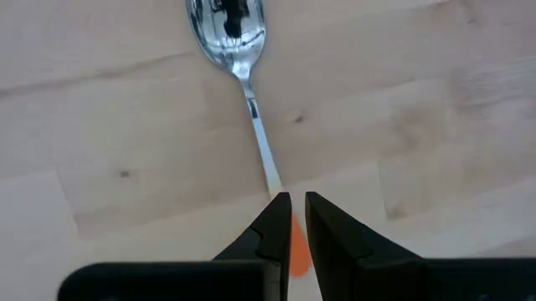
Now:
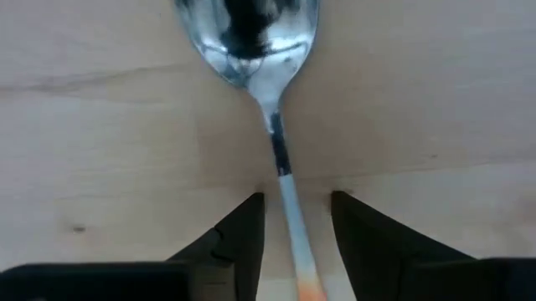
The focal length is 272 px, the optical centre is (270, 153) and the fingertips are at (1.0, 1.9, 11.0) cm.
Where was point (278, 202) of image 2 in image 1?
[252, 135]
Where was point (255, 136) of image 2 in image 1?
[236, 97]
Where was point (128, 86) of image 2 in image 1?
[154, 70]
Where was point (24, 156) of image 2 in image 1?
[87, 125]
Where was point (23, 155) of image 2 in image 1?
[86, 124]
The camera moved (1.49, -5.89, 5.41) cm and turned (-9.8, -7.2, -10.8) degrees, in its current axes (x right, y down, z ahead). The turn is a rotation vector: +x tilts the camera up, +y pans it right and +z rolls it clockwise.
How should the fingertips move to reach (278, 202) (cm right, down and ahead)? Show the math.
Match in image 1: (252, 135)
Lens distortion: small
Without the rotation = (252, 135) rotated by (9.8, 7.2, 10.8) degrees = (294, 88)
Disparity in y = 88 - 202 = -114 px
Pixels from centre = 88 - 153 = -65 px
Depth = (focal length * move down - pixels from centre * move ahead) / disparity = (272 * (-5.89) - (-65) * 5.41) / (-114) = (-1602.08 - (-351.65)) / (-114) = -1250.43 / (-114) = 11.0 cm
Right of the camera = (x - centre x) * depth / focal length = (278 - 270) * 11.0 / 272 = 0.3 cm
Down from the camera = (y - centre y) * depth / focal length = (202 - 153) * 11.0 / 272 = 2.0 cm
Offset = (right, down, depth) - fingertips = (0.3, 2.0, 11.0) - (1.0, 1.9, 11.0) = (-0.7, 0.1, 0.0) cm
Is that point where the fingertips would close? yes
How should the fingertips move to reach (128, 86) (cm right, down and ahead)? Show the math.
Match in image 1: (154, 70)
Lens distortion: small
Without the rotation = (154, 70) rotated by (9.8, 7.2, 10.8) degrees = (208, 2)
Disparity in y = 2 - 86 = -84 px
Pixels from centre = 2 - 153 = -151 px
Depth = (focal length * move down - pixels from centre * move ahead) / disparity = (272 * (-5.89) - (-151) * 5.41) / (-84) = (-1602.08 - (-816.91)) / (-84) = -785.17 / (-84) = 9.3 cm
Right of the camera = (x - centre x) * depth / focal length = (128 - 270) * 9.3 / 272 = -4.9 cm
Down from the camera = (y - centre y) * depth / focal length = (86 - 153) * 9.3 / 272 = -2.3 cm
Offset = (right, down, depth) - fingertips = (-4.9, -2.3, 9.3) - (1.0, 1.9, 11.0) = (-5.9, -4.2, -1.7) cm
Is that point where the fingertips would close? no
